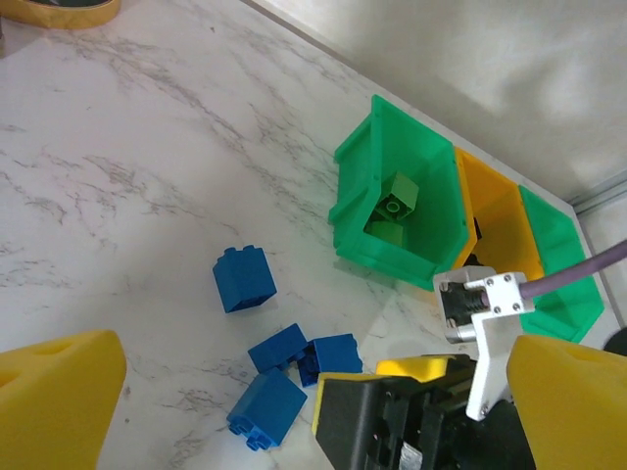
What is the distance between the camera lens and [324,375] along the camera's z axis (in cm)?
23.2

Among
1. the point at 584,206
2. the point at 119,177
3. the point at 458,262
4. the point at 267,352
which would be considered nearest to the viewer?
the point at 267,352

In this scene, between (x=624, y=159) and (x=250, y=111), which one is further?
(x=624, y=159)

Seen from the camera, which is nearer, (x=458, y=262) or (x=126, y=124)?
(x=126, y=124)

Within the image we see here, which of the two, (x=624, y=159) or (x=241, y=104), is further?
(x=624, y=159)

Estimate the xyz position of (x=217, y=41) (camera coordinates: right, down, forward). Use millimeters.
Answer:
(-110, -223, 443)

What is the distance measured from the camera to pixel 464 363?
257 millimetres

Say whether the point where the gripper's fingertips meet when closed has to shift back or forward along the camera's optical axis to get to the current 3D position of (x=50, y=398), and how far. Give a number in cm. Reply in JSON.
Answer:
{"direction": "back", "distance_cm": 2.7}

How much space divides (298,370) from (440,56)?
1.670 ft

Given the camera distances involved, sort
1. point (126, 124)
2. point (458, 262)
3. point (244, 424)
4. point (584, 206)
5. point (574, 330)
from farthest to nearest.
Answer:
point (584, 206)
point (574, 330)
point (458, 262)
point (126, 124)
point (244, 424)

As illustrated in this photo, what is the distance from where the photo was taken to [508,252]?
46.7cm

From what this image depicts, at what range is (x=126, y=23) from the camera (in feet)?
1.251

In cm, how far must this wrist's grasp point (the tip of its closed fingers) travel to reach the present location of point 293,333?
19.4

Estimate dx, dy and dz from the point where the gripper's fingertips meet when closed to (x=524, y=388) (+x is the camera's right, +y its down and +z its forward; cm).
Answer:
(5.0, 0.8, -0.3)

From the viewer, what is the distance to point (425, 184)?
0.460 metres

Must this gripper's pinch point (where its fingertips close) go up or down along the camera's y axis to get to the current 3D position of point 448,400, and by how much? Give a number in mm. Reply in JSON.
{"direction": "down", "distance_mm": 54}

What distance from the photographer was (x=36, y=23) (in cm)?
32.4

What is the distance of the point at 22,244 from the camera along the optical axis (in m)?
0.245

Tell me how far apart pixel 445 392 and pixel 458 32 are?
0.527 meters

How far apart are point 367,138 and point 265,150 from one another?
0.355 feet

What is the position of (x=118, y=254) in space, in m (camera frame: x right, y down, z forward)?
(-0.140, 0.015, 0.274)

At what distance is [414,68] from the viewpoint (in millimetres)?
596

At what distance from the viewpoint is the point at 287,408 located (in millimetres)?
254

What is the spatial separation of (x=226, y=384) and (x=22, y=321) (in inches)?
5.24

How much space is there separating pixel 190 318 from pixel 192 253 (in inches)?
2.10

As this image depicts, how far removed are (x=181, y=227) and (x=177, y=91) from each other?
0.497ft

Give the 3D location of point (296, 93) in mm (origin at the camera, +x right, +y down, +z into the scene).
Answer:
(-20, -173, 474)
